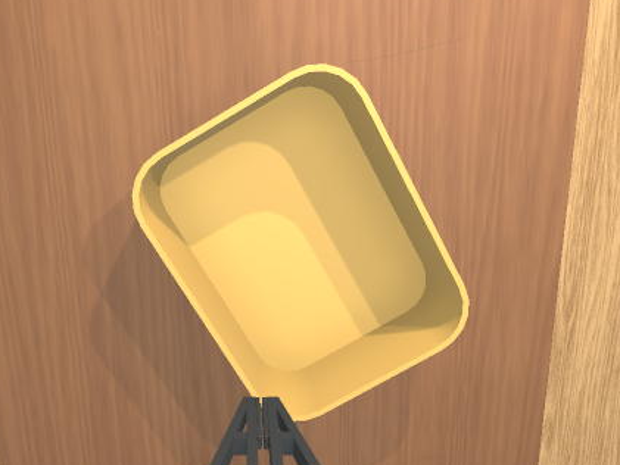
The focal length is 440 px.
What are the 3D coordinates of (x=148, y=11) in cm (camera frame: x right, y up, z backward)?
(-13.3, 18.0, -34.5)

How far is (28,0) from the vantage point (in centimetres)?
33.1

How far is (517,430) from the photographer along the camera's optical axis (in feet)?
1.528

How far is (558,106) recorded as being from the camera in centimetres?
40.7

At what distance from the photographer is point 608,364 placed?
1318 mm

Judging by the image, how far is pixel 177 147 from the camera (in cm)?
29.6

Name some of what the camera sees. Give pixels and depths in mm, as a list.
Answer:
- bin (302, 242): 396 mm

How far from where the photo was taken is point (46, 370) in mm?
388

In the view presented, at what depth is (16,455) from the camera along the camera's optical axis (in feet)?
1.312

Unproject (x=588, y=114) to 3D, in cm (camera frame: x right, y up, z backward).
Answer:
(68.3, 29.5, -117.1)

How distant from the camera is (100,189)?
0.365m
